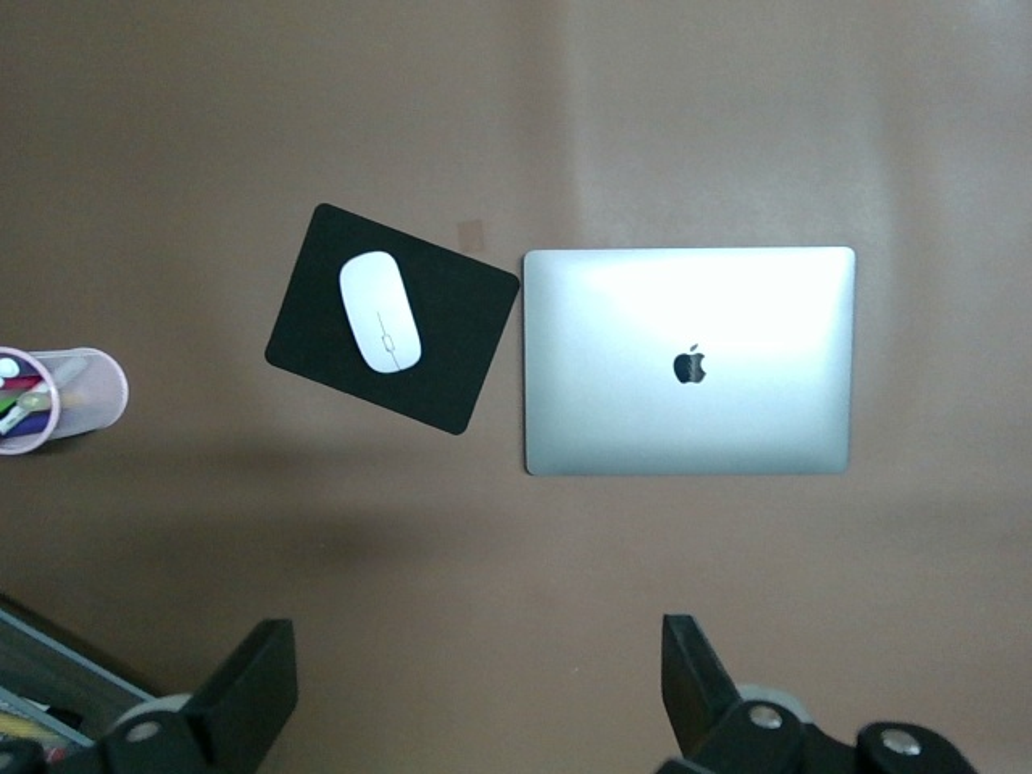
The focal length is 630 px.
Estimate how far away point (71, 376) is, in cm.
55.6
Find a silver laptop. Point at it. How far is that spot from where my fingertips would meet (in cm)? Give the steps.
Where the fingertips would meet: at (481, 630), depth ≈ 16.4 cm
Silver laptop: at (679, 362), depth ≈ 58.1 cm
Forward = object depth − fingertip depth = 58.1 − 16.4 = 41.7 cm
Right of the fingertips ≈ 15.8 cm
Down from the fingertips ≈ -9.2 cm
Total distance = √(forward² + right² + down²) = √(41.7² + 15.8² + (-9.2)²) = 45.5 cm
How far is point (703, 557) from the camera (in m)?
0.606
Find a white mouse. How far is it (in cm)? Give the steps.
Pixel: (374, 297)
Edges: (361, 254), (396, 371)
Span in the image = √((396 − 361)² + (371 − 254)²) = 122 px
Physical span ≈ 11.2 cm
Depth = focal length × physical span / span in the image = 630 × 11.2 / 122 = 57.8 cm
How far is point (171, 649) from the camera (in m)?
0.635
